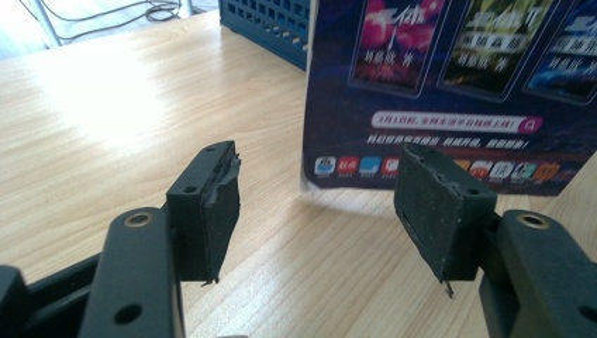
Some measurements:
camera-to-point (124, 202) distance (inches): 9
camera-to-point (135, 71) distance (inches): 14
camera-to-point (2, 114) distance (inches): 11
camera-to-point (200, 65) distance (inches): 14
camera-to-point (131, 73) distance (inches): 13
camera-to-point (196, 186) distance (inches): 3
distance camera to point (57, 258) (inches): 8
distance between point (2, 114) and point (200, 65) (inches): 8
